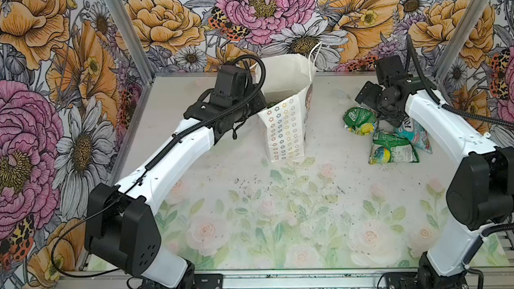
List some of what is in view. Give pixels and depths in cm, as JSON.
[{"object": "green snack packet", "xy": [401, 150], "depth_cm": 95.5}]
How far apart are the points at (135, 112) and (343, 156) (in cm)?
80.3
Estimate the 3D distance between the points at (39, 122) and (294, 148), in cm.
65.7
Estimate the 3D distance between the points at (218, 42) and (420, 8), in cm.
73.5
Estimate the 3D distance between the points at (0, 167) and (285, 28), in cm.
85.7
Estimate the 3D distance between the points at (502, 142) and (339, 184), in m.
0.52
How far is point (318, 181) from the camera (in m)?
0.94
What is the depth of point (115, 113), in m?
1.04
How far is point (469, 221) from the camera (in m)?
0.50
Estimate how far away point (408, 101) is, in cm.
63.7
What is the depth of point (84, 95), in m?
0.87
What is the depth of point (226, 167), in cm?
98.5
